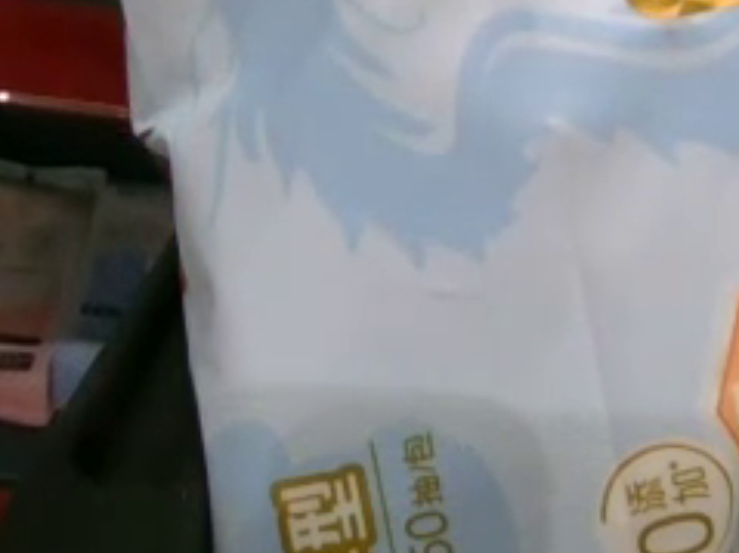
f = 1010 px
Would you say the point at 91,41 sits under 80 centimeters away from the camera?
Yes

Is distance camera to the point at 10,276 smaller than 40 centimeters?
No

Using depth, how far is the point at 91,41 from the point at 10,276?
~42.4 centimeters

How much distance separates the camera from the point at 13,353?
~70.0 centimeters

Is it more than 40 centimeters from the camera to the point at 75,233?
Yes

